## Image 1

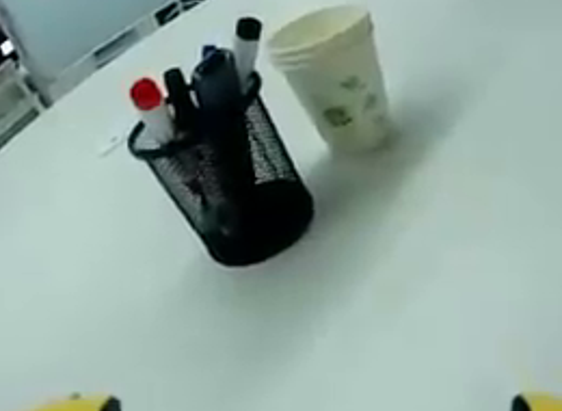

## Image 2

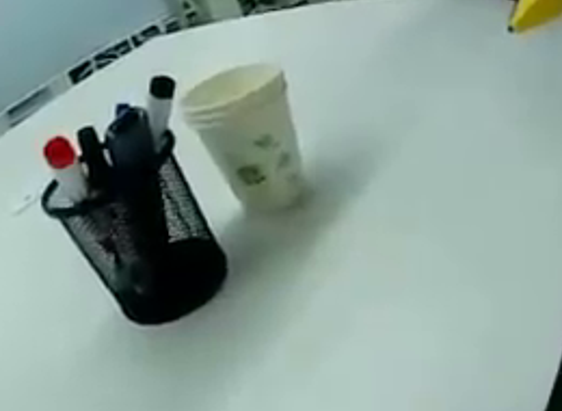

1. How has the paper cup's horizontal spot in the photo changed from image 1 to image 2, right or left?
left
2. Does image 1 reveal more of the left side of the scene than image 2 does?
yes
